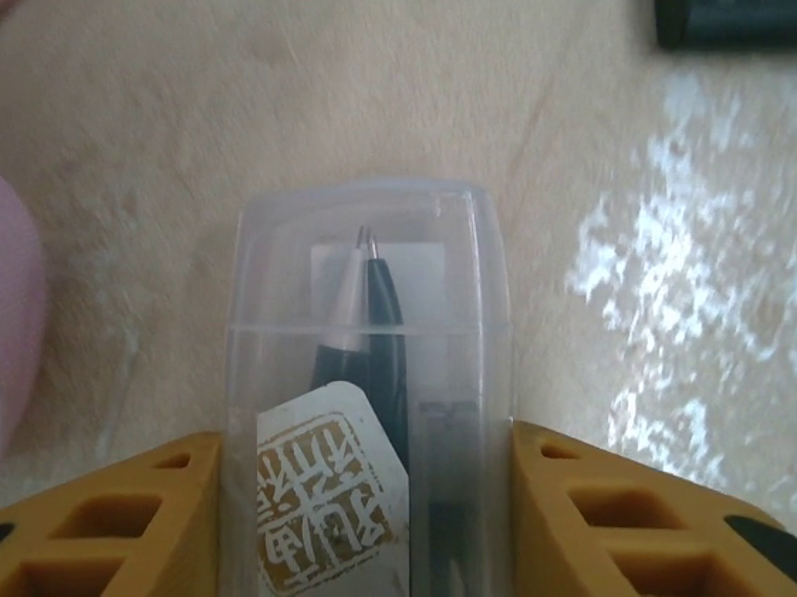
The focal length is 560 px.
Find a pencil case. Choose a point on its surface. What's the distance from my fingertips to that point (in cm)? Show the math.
Where the fingertips would meet: pixel (367, 462), depth ≈ 9.3 cm
Pencil case: pixel (368, 354), depth ≈ 8.8 cm
Forward = object depth − fingertip depth = 8.8 − 9.3 = -0.5 cm
Right of the fingertips ≈ 0.0 cm
Down from the fingertips ≈ -1.9 cm
Straight-line distance = √(forward² + right² + down²) = √((-0.5)² + 0.0² + (-1.9)²) = 2.0 cm
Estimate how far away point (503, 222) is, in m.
0.111
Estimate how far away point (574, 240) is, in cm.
11.0
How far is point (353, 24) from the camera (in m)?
0.115
